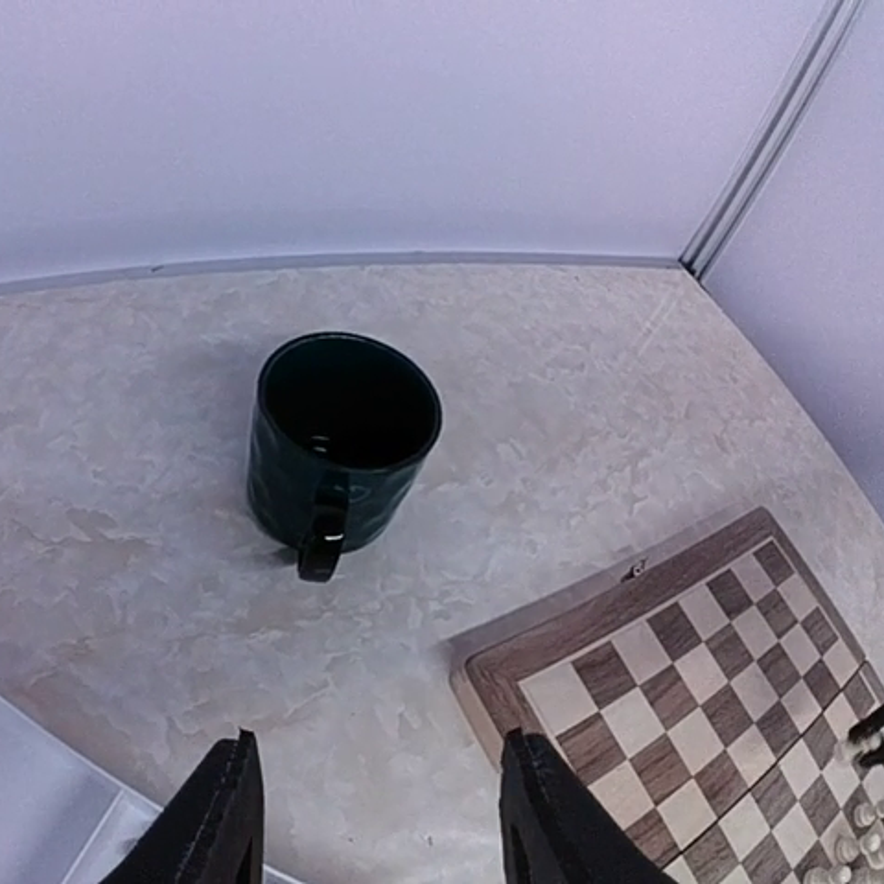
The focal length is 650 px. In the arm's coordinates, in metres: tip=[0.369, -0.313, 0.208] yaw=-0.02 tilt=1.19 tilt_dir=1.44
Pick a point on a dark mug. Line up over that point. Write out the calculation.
Dark mug: pixel (347, 413)
Going straight down, the gripper lands at: (261, 857)
Gap right in the picture ~ 0.026 m
Gap up in the picture ~ 0.224 m
Picture right, in the arm's axes = (cos(yaw), sin(yaw)) = (cos(-0.02), sin(-0.02)) = (1.000, -0.020)
Picture up, in the arm's axes = (-sin(yaw), cos(yaw)) = (0.020, 1.000)
Move = gap right * picture right + gap up * picture up = 0.026 * (1.000, -0.020) + 0.224 * (0.020, 1.000) = (0.030, 0.223) m
New position = tip + move = (0.369, -0.313) + (0.030, 0.223) = (0.399, -0.090) m
Length of the move = sqrt(0.030**2 + 0.223**2) = 0.225 m
Lined up to begin with (within 0.02 m)? 0.225 >= 0.02, so no
